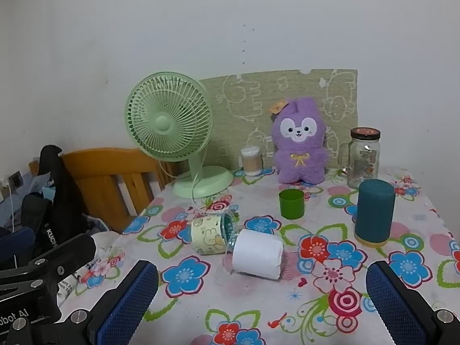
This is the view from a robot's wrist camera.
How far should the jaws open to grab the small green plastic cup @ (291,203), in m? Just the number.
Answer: 0.050
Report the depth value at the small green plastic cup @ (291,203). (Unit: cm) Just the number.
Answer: 48.1
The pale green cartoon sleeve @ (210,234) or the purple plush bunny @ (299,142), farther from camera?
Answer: purple plush bunny
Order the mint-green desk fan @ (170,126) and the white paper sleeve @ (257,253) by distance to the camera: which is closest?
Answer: white paper sleeve
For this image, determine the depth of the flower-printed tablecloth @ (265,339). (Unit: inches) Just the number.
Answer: 10.6
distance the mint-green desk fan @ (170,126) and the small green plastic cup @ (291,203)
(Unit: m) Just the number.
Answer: 0.303
